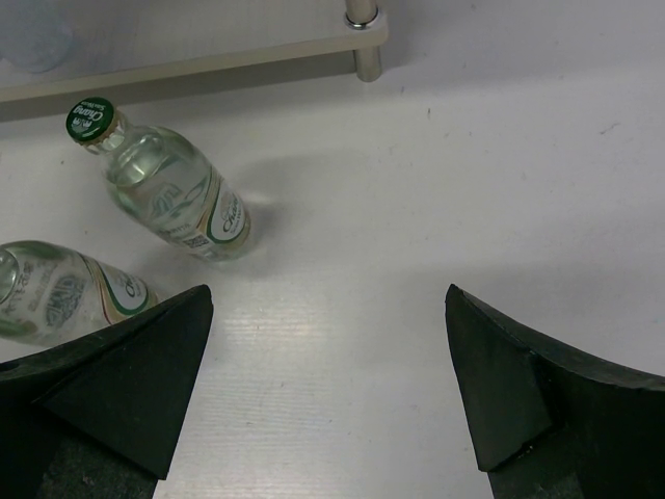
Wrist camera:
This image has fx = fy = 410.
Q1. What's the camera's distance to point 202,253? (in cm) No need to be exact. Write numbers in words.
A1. thirty-two centimetres

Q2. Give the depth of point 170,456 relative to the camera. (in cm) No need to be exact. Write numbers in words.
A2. twelve centimetres

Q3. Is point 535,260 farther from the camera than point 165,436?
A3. yes

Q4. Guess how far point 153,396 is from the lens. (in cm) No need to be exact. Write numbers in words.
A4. eleven centimetres

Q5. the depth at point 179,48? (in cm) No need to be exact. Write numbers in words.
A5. thirty-six centimetres

